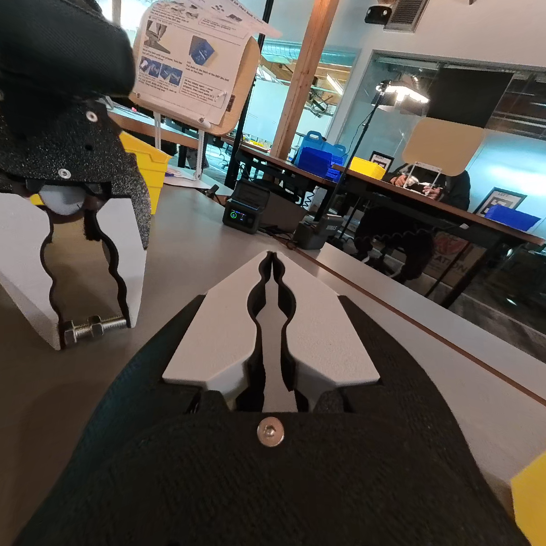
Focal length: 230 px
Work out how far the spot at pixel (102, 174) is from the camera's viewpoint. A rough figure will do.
The depth of the spot at pixel (102, 174) is 16 centimeters.
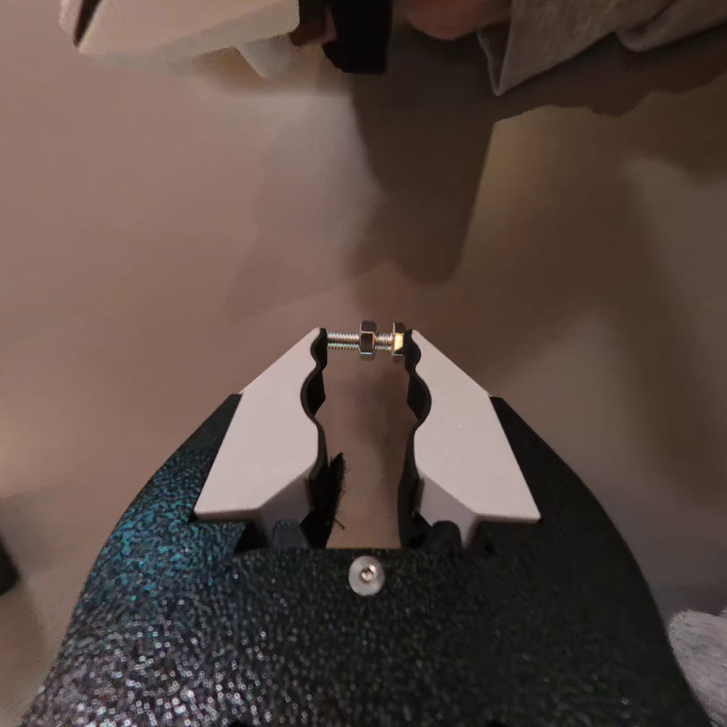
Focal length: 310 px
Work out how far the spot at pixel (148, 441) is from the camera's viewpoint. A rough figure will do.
The depth of the spot at pixel (148, 441) is 22 centimeters.
